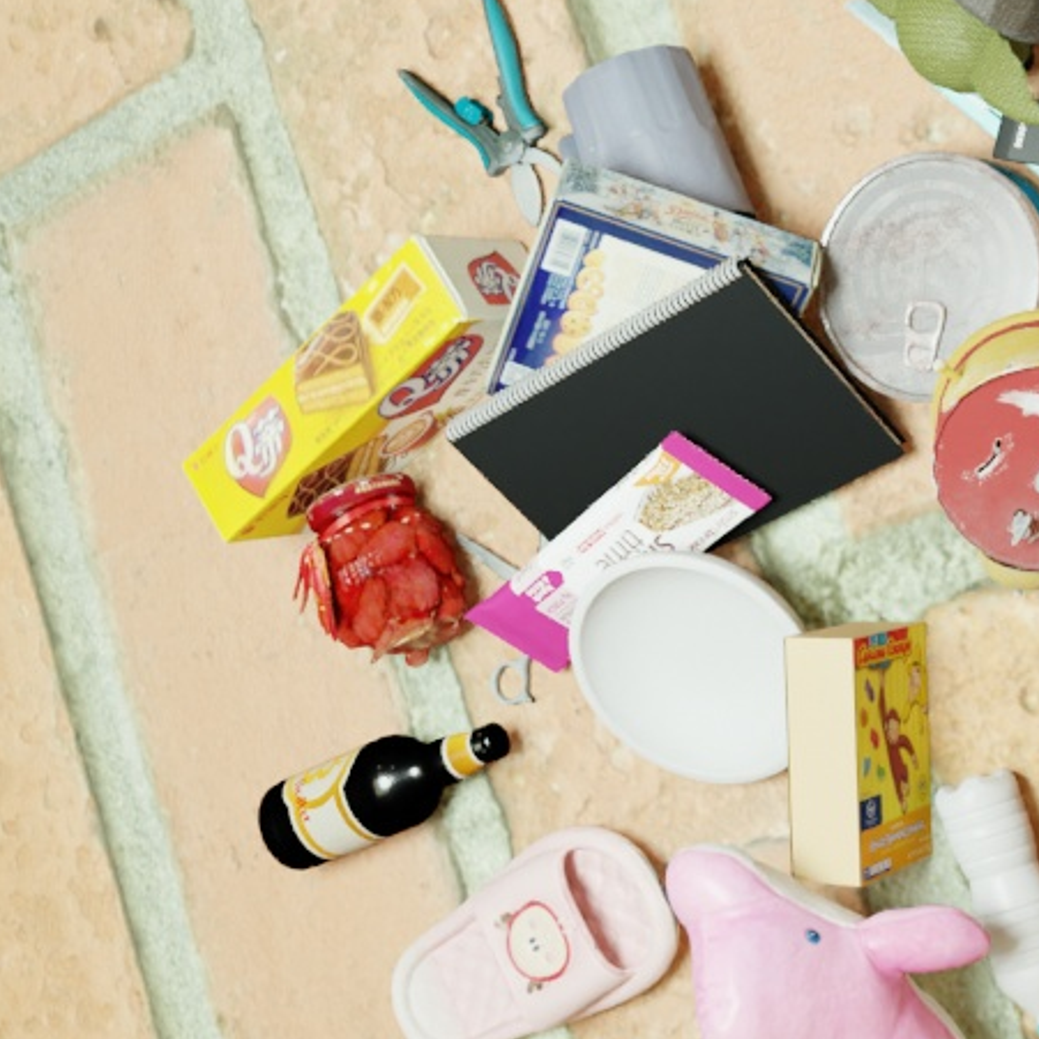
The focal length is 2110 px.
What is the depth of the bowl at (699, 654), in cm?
117.8
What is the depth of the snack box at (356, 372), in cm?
127.5
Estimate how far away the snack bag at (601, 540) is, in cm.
119.4
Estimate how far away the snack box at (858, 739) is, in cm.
111.8
